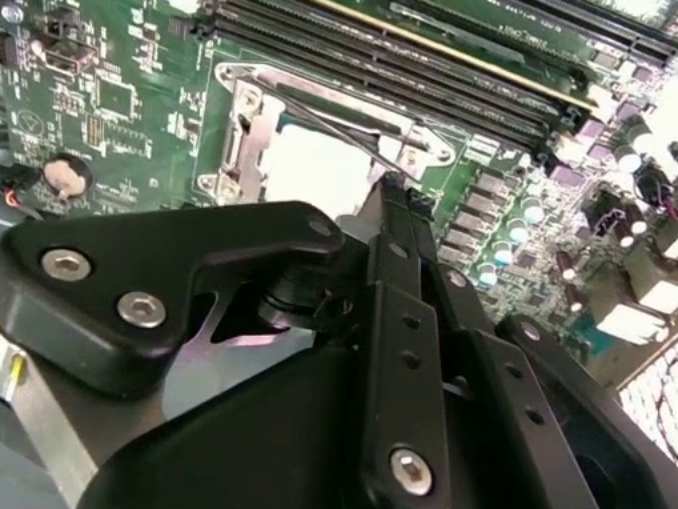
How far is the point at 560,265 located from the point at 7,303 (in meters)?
0.221

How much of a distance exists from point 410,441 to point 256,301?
5.1 cm

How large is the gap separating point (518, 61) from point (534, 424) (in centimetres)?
12.9

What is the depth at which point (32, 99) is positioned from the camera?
235 mm

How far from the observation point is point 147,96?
224mm

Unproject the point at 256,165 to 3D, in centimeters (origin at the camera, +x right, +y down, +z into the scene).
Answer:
(-3.6, -3.8, 22.9)

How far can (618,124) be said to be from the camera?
19.8 centimetres

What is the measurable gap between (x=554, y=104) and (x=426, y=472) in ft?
0.548

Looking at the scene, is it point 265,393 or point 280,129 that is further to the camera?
point 280,129

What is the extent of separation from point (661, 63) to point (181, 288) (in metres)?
0.175

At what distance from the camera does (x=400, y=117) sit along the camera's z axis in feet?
0.690

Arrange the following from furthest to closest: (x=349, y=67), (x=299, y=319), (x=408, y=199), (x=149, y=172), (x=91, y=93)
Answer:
1. (x=149, y=172)
2. (x=91, y=93)
3. (x=349, y=67)
4. (x=408, y=199)
5. (x=299, y=319)

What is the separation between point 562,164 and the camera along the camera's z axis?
7.62 inches

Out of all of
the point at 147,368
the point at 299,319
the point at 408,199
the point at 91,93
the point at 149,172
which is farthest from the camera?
the point at 149,172

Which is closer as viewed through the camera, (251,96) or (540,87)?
(540,87)

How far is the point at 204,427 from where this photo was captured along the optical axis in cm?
6.5

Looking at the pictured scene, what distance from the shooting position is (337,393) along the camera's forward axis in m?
0.079

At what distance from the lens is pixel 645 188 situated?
205 mm

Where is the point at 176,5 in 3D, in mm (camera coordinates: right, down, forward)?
(-55, -85, 179)

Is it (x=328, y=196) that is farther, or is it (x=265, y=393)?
(x=328, y=196)

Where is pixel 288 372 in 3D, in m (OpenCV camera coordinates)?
(-0.008, 0.018, 0.079)

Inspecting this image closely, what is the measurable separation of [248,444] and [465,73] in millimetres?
167

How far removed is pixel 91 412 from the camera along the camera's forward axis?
0.069m
